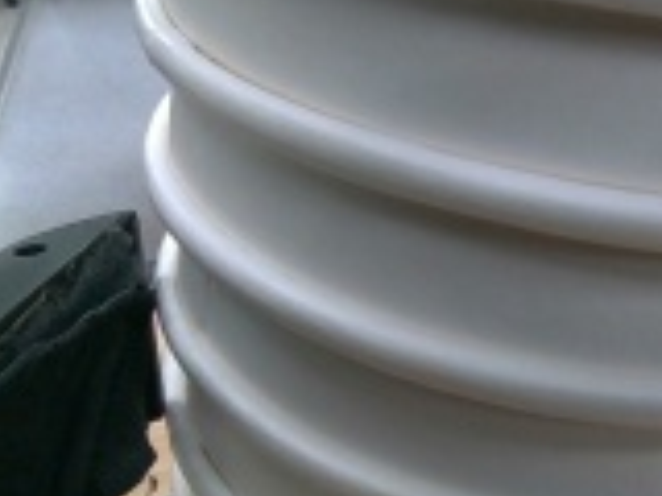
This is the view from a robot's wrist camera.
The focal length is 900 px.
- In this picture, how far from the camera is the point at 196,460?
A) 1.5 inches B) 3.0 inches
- B)
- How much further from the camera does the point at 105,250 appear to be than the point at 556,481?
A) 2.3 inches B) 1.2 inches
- B)
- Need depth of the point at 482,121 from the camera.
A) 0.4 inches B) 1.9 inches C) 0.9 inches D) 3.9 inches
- B)
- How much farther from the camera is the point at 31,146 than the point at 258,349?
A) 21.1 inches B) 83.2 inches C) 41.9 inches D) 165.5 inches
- B)
